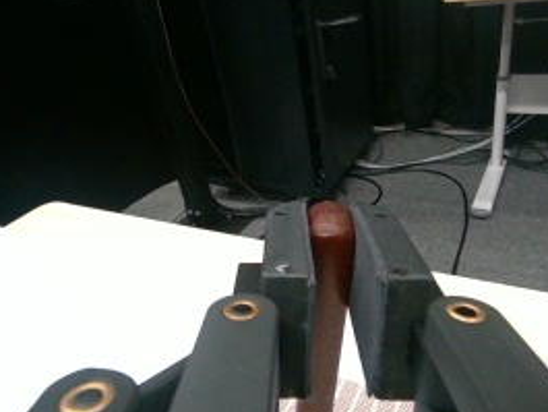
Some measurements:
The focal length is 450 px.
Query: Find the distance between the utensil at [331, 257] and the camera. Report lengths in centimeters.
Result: The range from the camera to the utensil at [331, 257] is 10cm.
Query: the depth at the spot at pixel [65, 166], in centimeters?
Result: Along the camera's viewing axis, the spot at pixel [65, 166] is 131cm out.
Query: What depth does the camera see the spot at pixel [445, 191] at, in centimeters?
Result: The estimated depth of the spot at pixel [445, 191] from the camera is 177cm.
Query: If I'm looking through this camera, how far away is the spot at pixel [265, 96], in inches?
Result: Along the camera's viewing axis, the spot at pixel [265, 96] is 59in out.
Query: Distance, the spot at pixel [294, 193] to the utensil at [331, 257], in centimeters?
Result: The spot at pixel [294, 193] and the utensil at [331, 257] sit about 160cm from each other.
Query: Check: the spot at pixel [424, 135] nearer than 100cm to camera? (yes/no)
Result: no
